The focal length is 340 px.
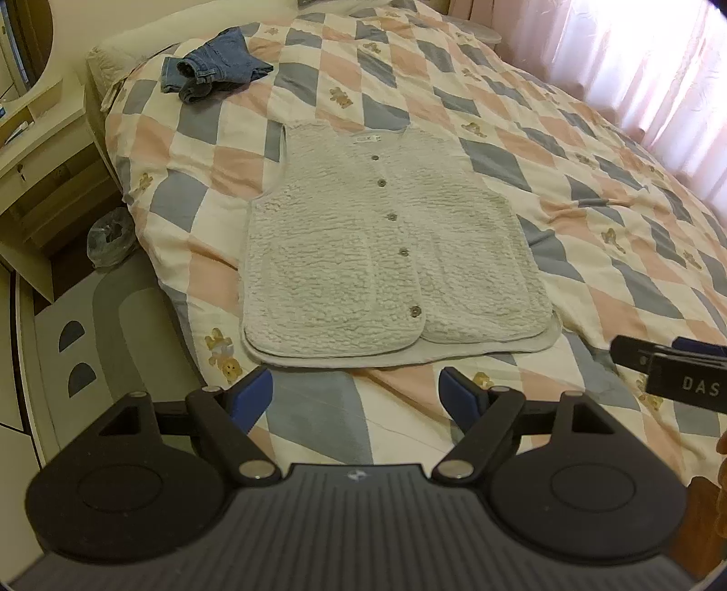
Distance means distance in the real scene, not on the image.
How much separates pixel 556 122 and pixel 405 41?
0.584 metres

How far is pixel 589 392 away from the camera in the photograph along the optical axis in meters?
0.425

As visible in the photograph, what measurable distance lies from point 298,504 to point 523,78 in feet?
4.641

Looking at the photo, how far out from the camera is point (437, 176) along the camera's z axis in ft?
2.083

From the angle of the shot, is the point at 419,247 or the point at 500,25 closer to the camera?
the point at 419,247

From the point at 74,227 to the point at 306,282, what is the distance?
1490 millimetres

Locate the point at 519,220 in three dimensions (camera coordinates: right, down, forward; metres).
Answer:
(0.318, -0.136, 0.599)

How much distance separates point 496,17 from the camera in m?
1.422

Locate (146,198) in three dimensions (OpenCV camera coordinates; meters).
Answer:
(-0.435, -0.189, 0.587)

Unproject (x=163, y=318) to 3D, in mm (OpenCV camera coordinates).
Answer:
(-673, 100, 1040)

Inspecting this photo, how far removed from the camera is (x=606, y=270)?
0.556 m

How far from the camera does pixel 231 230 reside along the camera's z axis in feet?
1.793

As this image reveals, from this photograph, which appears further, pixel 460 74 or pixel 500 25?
pixel 500 25

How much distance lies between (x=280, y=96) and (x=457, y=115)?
47.0cm

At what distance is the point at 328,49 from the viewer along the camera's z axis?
2.760 ft

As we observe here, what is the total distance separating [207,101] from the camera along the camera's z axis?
2.286 feet

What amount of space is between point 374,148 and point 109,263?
1.146 m

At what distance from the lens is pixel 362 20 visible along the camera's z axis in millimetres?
1004

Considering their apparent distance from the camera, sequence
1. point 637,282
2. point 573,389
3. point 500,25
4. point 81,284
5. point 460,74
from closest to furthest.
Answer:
point 573,389
point 637,282
point 460,74
point 81,284
point 500,25

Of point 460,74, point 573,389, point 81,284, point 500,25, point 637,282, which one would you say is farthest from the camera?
point 500,25

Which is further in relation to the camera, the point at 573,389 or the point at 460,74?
the point at 460,74

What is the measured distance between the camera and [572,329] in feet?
1.631

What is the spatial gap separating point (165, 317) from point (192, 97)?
0.729 m
